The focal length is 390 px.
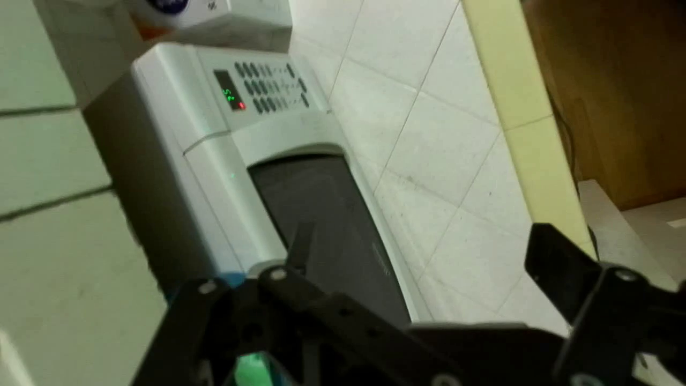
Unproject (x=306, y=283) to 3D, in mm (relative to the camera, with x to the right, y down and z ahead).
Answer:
(-11, 25, 113)

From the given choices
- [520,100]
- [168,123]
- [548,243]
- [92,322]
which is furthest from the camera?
[520,100]

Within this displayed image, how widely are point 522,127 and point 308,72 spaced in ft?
0.883

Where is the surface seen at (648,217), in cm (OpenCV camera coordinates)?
(86.1, 6.5, 112.1)

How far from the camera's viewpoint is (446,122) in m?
0.483

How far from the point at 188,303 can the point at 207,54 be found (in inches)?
11.37

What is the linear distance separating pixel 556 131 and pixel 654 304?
37.8 cm

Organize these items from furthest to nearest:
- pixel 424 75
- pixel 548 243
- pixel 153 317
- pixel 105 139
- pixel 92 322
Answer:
1. pixel 424 75
2. pixel 105 139
3. pixel 153 317
4. pixel 92 322
5. pixel 548 243

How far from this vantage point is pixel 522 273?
0.501 meters

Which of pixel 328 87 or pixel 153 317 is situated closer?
pixel 153 317

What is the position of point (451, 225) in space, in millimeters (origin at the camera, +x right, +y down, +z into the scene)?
(139, 41, 517)

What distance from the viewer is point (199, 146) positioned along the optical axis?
30.4cm

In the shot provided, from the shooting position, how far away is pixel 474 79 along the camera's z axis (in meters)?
0.458

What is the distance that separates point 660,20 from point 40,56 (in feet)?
4.512

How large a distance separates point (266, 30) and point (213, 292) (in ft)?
1.487

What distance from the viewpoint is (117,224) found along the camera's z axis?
0.232m

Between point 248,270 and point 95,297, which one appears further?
point 248,270

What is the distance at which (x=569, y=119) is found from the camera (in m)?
1.202

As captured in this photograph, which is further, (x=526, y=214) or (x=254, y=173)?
(x=526, y=214)

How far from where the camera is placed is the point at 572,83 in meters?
1.174

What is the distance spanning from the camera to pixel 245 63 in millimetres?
381

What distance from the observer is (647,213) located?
1145 millimetres

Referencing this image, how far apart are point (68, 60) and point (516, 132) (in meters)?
0.602
